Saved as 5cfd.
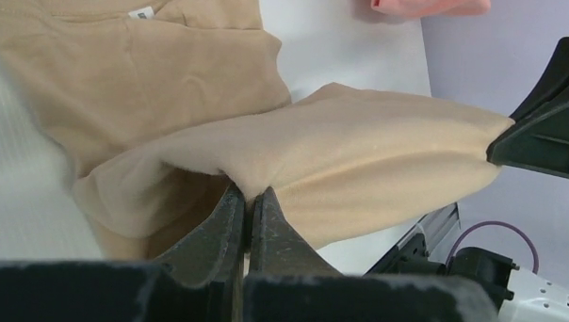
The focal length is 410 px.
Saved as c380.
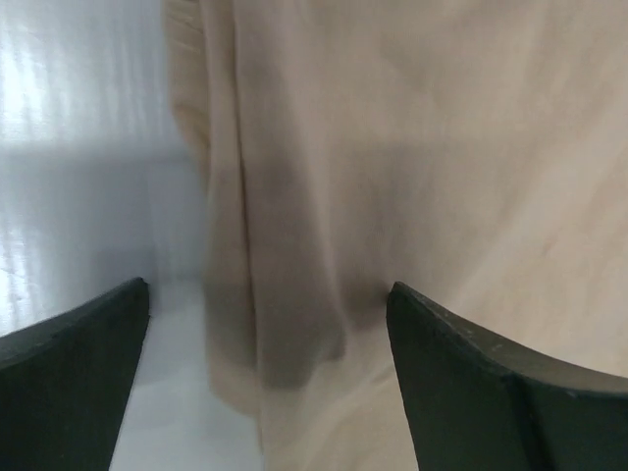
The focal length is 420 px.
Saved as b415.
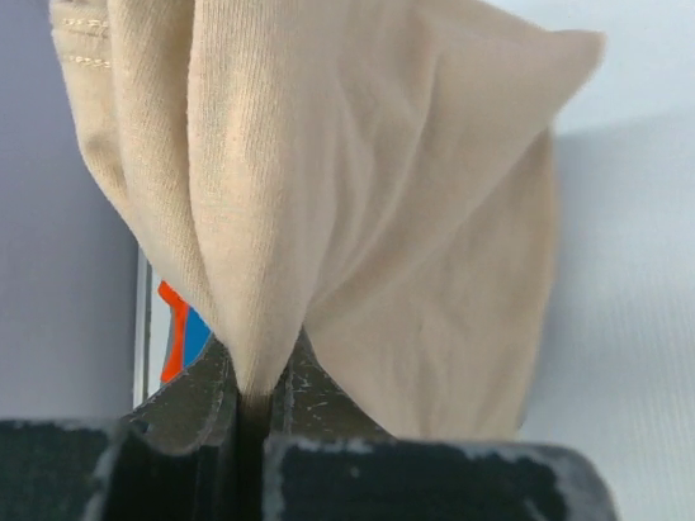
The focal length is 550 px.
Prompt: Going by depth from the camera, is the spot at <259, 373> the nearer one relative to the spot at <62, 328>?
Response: Yes.

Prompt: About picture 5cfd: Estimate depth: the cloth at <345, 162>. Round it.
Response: Looking through the camera, the cloth at <345, 162> is about 7 in away.

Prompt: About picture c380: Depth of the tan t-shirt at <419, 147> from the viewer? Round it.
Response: From the lens, the tan t-shirt at <419, 147> is about 6 in away.

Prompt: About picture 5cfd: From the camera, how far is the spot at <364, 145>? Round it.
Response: Measured from the camera, the spot at <364, 145> is 7 in away.

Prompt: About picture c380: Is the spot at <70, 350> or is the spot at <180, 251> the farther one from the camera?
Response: Comparing the spot at <70, 350> with the spot at <180, 251>, the object at greater depth is the spot at <180, 251>.

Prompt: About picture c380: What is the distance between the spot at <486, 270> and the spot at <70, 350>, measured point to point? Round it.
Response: Between the spot at <486, 270> and the spot at <70, 350>, the distance is 6 in.

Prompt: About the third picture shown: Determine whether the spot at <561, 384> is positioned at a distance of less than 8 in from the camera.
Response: No.

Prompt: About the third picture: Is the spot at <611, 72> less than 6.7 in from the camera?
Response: No.

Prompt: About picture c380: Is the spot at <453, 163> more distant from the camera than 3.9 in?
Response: Yes.

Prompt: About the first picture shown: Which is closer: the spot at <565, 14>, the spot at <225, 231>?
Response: When the spot at <565, 14> and the spot at <225, 231> are compared by distance to the camera, the closer is the spot at <225, 231>.

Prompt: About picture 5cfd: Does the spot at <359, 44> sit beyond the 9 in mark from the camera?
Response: Yes.

